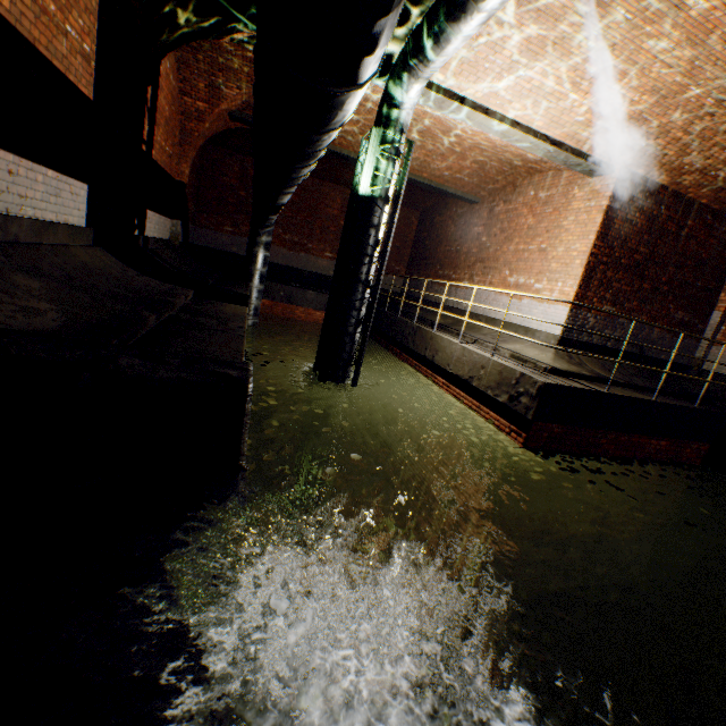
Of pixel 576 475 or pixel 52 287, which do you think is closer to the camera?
pixel 52 287

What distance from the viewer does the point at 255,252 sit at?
34.1 feet

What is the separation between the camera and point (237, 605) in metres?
5.98

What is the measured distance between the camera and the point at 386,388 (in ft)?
39.2

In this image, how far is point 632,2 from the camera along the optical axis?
14.2 feet

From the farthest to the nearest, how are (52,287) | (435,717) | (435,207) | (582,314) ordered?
(435,207) > (582,314) > (435,717) > (52,287)

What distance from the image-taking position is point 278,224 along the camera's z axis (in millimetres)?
15367

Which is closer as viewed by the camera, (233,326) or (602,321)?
(233,326)

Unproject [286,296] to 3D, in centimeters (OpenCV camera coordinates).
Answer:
(-296, -257, 1404)

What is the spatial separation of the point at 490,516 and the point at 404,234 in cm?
1363

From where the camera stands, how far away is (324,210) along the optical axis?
51.6ft

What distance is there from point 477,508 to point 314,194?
13739 millimetres

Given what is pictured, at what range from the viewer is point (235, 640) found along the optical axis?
5.43m

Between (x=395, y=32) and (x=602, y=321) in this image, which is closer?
(x=395, y=32)

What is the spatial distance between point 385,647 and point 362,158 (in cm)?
874

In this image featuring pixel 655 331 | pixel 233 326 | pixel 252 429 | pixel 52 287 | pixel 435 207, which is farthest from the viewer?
pixel 435 207

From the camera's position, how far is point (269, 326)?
14234mm

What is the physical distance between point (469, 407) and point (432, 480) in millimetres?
2109

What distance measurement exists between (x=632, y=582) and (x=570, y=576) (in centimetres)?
201

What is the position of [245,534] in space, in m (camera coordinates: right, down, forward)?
(-2.44, 3.58, 7.56)

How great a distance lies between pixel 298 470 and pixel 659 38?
8.73m

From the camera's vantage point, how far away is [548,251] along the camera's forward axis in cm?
924

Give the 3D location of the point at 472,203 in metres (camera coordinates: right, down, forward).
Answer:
(3.84, -5.59, 12.73)
